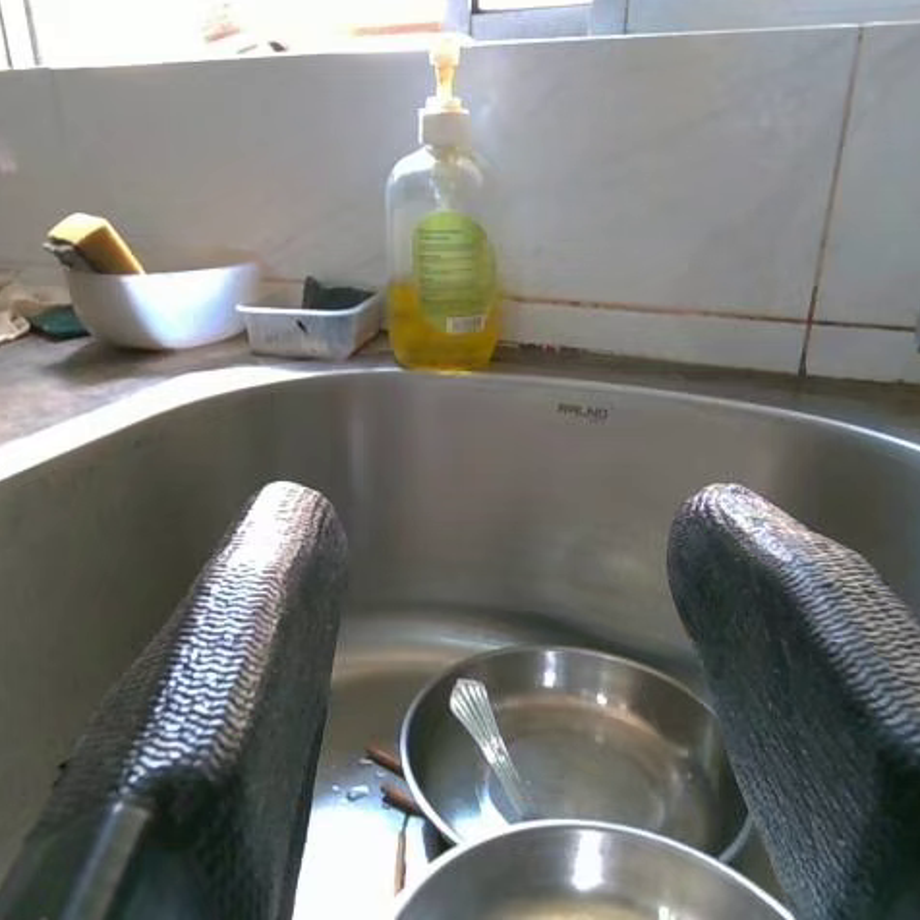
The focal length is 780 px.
Tell me the actual length of the white bowl near (x=184, y=310). 11.9 centimeters
how far is it the white bowl near (x=184, y=310) to the thin metal utensil handle near (x=468, y=698) 31.4 centimeters
What's nearer the camera in this picture, the thin metal utensil handle near (x=468, y=698) or the white bowl near (x=184, y=310)? the thin metal utensil handle
Tell me how far into the scene the small steel bowl near (x=615, y=745) sits, measured from the camera. 44.3 centimeters
